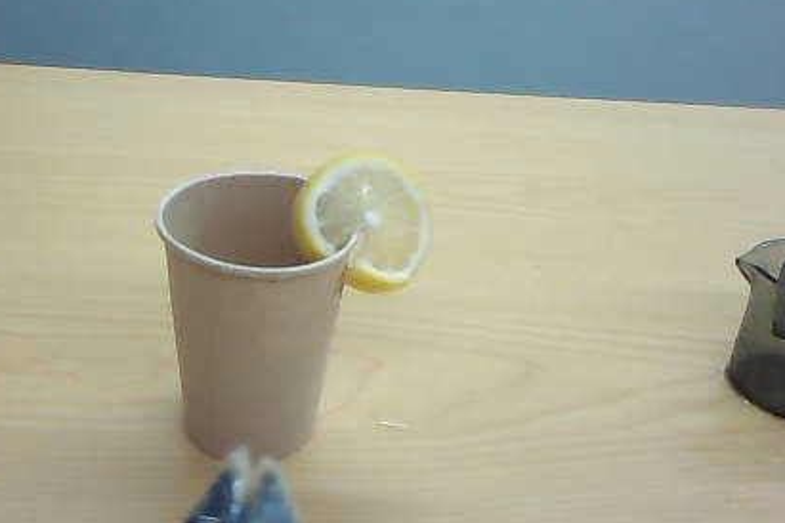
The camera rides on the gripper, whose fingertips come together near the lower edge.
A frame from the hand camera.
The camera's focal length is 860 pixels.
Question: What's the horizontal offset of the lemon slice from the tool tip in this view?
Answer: right by 2.0 centimeters

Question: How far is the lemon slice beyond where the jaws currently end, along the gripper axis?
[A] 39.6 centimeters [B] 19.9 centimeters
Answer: B

